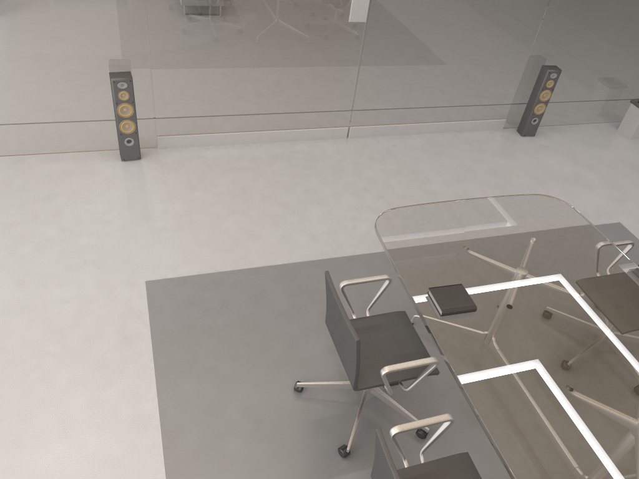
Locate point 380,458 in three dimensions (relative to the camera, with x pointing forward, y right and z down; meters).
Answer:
(2.02, 0.22, 0.80)

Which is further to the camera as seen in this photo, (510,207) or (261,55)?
(261,55)

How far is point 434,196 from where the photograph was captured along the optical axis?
4592 mm

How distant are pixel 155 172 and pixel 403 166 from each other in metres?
2.11

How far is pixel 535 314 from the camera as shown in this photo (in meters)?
2.63

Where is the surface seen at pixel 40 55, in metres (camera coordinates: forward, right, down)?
(3.93, -1.98, -1.31)

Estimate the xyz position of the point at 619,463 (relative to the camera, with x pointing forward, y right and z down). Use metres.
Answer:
(2.08, 1.13, 0.84)

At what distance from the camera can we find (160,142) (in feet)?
15.2

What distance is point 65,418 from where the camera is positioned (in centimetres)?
273

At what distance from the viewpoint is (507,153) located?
531 centimetres

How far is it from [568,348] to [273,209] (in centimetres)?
237

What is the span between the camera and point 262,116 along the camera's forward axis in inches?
187

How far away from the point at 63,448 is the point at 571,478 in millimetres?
2214

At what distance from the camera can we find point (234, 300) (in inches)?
136

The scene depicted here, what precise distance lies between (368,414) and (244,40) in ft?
9.64

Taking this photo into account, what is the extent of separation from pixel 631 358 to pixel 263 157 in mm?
3194

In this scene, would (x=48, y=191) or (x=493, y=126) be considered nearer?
(x=48, y=191)

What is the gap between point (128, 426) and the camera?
2733mm

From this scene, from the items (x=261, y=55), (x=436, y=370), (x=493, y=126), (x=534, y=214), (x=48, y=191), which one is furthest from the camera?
(x=493, y=126)

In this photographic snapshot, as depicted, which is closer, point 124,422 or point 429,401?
point 124,422

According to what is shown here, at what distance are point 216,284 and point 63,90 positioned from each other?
77.6 inches

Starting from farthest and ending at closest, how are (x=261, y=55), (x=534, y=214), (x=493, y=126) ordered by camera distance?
1. (x=493, y=126)
2. (x=261, y=55)
3. (x=534, y=214)

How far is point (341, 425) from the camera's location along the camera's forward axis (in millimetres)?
2872
